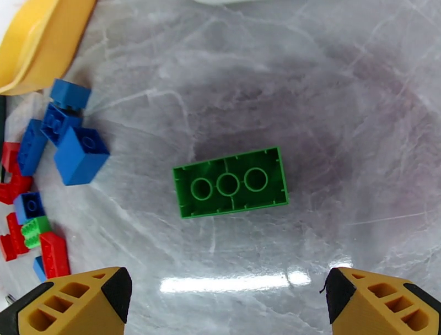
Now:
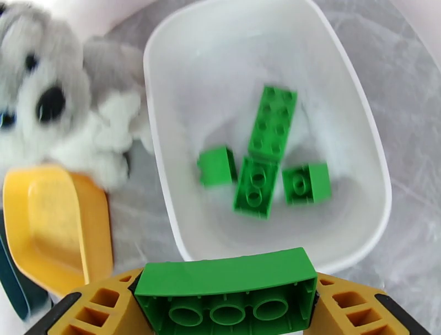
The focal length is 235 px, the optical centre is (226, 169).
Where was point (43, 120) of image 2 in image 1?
out of view
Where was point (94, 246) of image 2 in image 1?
[63, 18]
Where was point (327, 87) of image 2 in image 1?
out of view
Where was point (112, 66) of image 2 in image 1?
out of view
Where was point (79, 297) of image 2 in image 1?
on the gripper
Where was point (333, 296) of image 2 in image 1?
on the gripper
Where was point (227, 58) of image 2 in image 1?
out of view
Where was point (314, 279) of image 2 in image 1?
on the gripper
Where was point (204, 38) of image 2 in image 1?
out of view
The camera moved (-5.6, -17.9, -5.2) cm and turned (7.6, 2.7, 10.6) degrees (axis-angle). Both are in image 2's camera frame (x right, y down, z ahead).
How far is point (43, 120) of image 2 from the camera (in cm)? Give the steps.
In image 1: out of view, so can't triangulate
Depth ≈ 8.8 cm
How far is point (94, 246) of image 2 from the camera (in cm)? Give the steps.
In image 1: (63, 18)
Lens distortion: too large to triangulate
Depth ≈ 20.3 cm
